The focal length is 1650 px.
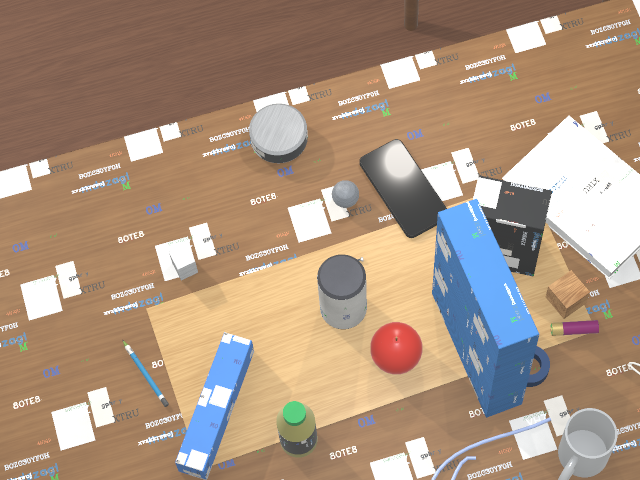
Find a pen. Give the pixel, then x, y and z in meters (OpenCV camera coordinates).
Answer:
[146, 374], at (-0.241, 0.187, 2.295)

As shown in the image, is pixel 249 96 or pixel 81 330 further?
pixel 249 96

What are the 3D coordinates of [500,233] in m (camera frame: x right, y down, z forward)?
(0.244, -0.009, 2.232)

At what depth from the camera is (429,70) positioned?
2480mm

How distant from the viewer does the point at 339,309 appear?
2.24 metres

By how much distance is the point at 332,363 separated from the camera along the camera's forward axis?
7.539 feet

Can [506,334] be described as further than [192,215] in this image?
No

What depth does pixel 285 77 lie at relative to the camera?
3.33 meters

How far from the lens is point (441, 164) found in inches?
95.14

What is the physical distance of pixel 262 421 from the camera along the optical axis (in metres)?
2.27

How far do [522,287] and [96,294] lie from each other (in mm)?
606

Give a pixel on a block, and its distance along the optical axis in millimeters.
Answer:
(567,294), 2282 millimeters

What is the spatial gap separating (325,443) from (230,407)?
0.456ft

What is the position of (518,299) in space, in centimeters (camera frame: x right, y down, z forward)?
(24.4, 7.3, 202.7)

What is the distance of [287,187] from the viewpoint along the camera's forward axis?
241.1 cm

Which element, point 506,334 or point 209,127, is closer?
point 506,334

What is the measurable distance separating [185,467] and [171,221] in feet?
1.25

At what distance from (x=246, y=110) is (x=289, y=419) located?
54.1 cm

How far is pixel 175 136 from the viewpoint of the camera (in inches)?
96.48
